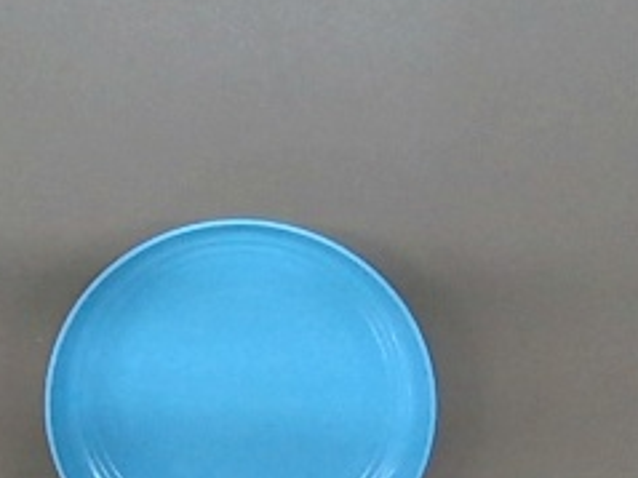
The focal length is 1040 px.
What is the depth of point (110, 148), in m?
0.519
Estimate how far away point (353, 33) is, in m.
0.506
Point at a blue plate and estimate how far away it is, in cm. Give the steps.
Pixel: (241, 375)
Edges: (46, 404), (433, 404)
Size in the image = 433 - 46 = 387 px
Actual size ≈ 19.7 cm
Depth = focal length × actual size / size in the image = 1040 × 19.7 / 387 = 52.9 cm
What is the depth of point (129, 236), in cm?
52.9
